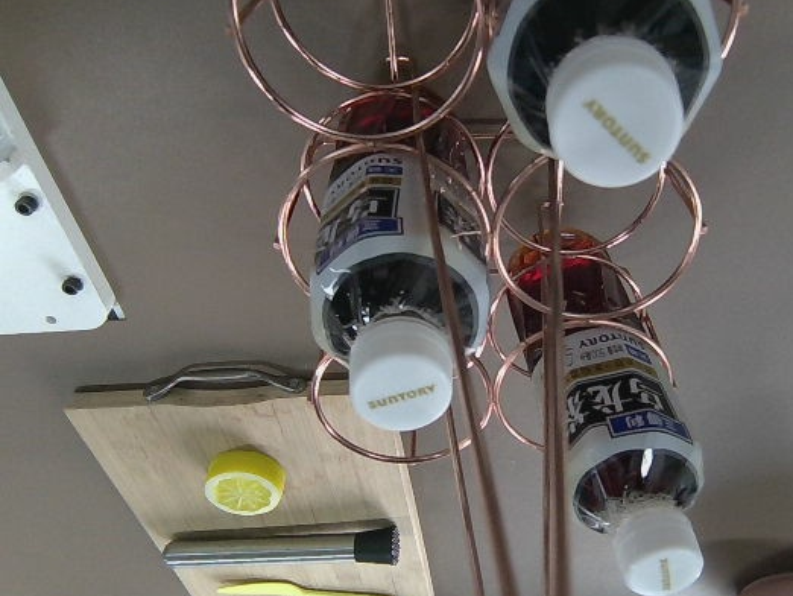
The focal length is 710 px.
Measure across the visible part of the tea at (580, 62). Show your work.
True span ≈ 7.1 cm
Opposite edges: (486, 62), (720, 62)
Span in the image = 720 - 486 = 234 px
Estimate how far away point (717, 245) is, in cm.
44.2
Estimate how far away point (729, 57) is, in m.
0.36
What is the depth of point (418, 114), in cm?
34.5
